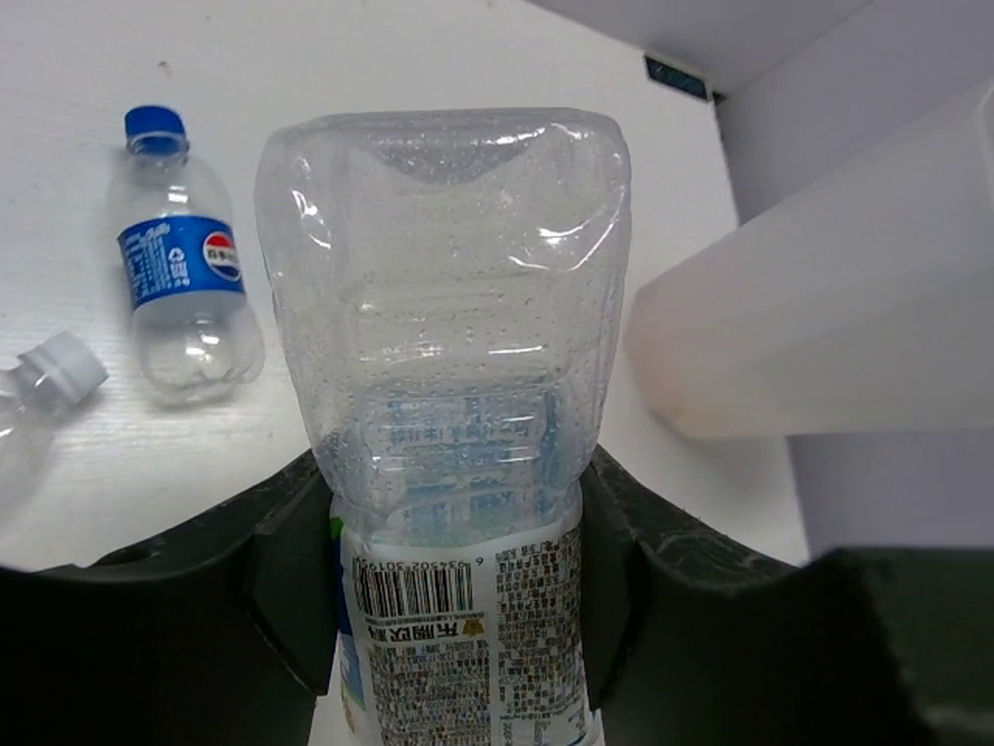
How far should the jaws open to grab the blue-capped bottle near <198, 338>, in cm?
About 5.4 cm.
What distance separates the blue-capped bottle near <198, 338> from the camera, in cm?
Roughly 32.5 cm from the viewpoint.
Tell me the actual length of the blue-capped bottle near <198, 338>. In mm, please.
It's 163 mm long.
